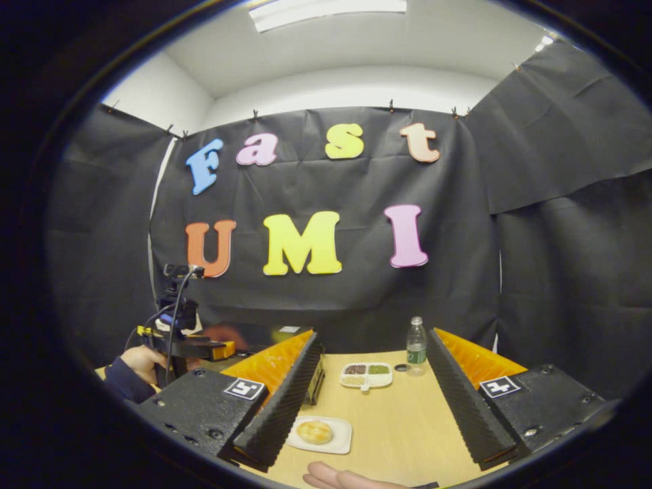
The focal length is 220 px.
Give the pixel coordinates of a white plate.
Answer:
(335,442)

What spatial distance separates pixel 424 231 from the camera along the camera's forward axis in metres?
0.878

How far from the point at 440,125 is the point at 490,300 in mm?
1148

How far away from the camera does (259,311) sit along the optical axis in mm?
927

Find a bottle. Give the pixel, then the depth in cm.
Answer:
[415, 345], 52.2 cm

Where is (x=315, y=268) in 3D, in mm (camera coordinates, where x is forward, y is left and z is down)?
(943, 48, 118)

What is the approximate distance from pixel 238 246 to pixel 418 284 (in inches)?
33.76

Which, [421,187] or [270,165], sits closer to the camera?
[421,187]

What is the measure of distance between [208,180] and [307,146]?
592 mm

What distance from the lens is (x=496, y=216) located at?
791 millimetres

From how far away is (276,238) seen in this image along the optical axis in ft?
3.252

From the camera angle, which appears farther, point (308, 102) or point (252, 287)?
point (308, 102)

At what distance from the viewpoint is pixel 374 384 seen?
0.495 metres

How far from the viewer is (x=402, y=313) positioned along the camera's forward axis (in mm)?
849

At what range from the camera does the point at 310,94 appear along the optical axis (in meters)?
1.169

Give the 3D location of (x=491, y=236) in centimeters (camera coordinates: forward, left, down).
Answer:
(80.9, -77.5, -5.2)

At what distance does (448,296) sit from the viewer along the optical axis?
2.733 ft

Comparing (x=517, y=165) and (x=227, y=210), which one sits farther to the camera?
(x=227, y=210)

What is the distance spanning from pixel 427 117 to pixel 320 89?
0.793 meters
